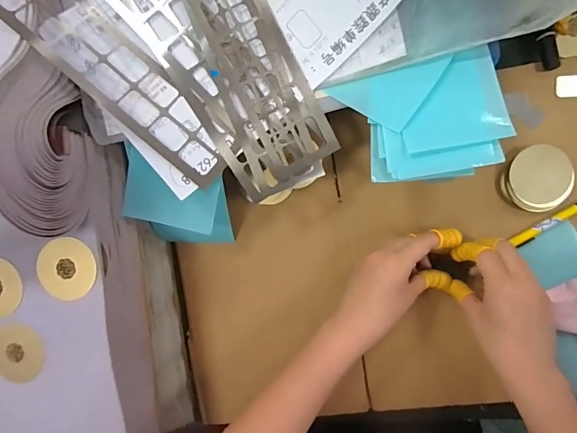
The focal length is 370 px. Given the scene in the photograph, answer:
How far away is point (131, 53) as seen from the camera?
0.36m

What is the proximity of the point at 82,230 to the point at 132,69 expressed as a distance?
0.16 m

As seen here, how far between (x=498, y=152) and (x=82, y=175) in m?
0.37

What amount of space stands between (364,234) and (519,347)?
0.18m

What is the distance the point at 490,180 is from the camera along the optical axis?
1.285ft

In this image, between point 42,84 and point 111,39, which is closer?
point 42,84

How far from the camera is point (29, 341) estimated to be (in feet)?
1.23

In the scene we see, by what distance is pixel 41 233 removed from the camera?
0.999 feet

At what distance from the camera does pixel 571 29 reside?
369 millimetres

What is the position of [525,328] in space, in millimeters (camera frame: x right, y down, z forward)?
(205, 97, 307)

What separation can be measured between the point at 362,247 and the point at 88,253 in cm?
28.3

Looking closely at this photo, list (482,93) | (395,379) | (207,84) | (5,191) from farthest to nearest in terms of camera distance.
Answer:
(395,379)
(207,84)
(482,93)
(5,191)

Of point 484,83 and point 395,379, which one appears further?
point 395,379

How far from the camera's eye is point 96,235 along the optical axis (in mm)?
360

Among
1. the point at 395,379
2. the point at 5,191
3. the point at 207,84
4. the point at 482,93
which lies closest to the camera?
the point at 5,191

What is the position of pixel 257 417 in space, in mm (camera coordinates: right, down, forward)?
(-29, 188, 347)

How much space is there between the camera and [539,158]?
1.199ft

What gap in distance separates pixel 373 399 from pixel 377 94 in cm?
34.2

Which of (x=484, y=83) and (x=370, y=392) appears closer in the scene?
(x=484, y=83)

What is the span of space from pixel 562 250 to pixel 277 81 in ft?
1.16

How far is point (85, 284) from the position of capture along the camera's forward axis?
36.3cm

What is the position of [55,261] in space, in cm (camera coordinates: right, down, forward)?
(-22.1, 4.3, 36.3)

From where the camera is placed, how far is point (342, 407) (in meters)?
0.42
